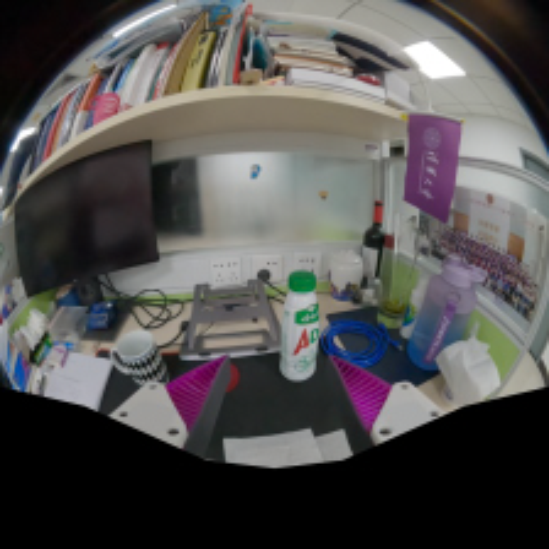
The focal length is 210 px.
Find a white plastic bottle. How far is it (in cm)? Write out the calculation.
Position in the image: (300, 322)
Opposite edges: (282, 326), (316, 328)
Apparent size = sqrt((316 - 282)**2 + (328 - 326)**2) = 34 px
Actual size ~ 5.2 cm
Distance from the camera = focal length * actual size / apparent size = 210 * 5.2 / 34 = 32.1 cm
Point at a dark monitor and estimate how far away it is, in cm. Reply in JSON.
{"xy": [96, 219], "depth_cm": 38.1}
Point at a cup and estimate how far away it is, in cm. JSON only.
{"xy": [138, 346], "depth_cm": 32.7}
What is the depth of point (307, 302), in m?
0.299
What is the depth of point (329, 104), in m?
0.270
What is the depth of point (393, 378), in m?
0.325
